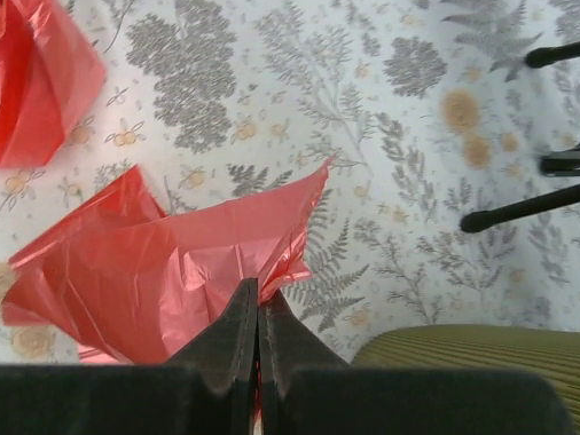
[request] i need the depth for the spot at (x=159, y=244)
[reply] approximately 196 mm
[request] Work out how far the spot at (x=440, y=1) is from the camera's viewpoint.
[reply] approximately 438 mm
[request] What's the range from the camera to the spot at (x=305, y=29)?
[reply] approximately 398 mm
